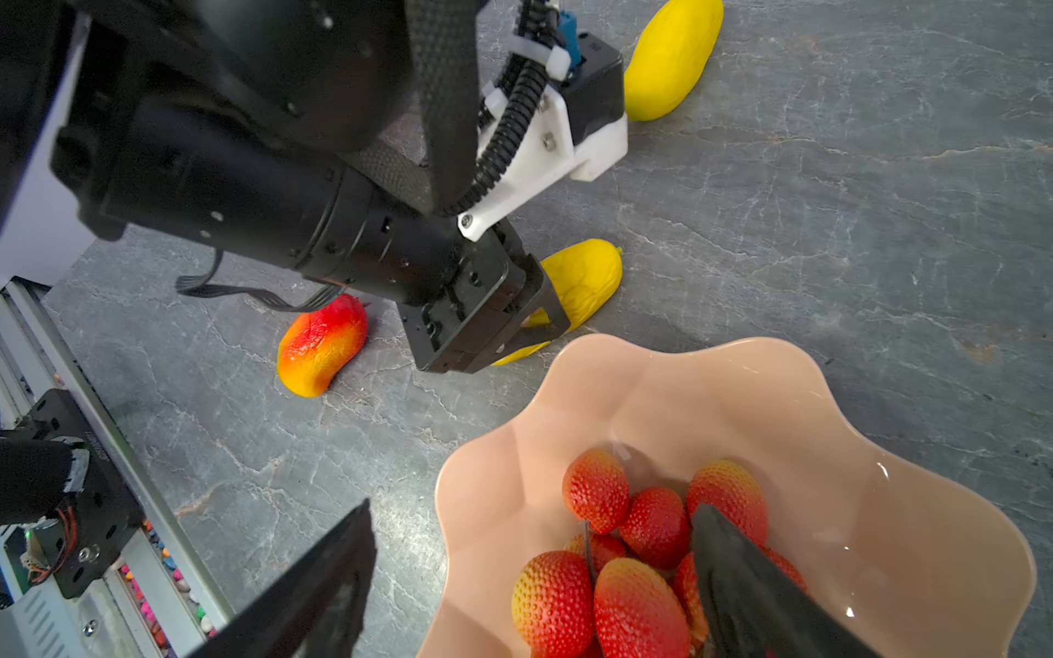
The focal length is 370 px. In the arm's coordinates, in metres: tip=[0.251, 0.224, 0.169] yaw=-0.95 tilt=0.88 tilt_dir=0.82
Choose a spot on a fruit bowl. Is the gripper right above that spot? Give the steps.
Fruit bowl: pixel (912, 558)
Spot straight below the gripper: (575, 503)
Offset right in the image ~ 0.144 m
Offset up in the image ~ -0.020 m
Image right, in the arm's axes = (cos(yaw), sin(yaw)) = (cos(-0.95), sin(-0.95)) = (0.582, -0.813)
Image up, in the arm's axes = (-sin(yaw), cos(yaw)) = (0.813, 0.582)
Move = offset right * image right + offset up * image up = 0.144 * (0.582, -0.813) + (-0.020) * (0.813, 0.582) = (0.068, -0.129) m
Target = tip + move = (0.251, 0.224) + (0.068, -0.129) = (0.319, 0.095) m
Distance to move = sqrt(0.068**2 + (-0.129)**2) = 0.146 m
Lined up (within 0.02 m)? 0.146 >= 0.02, so no
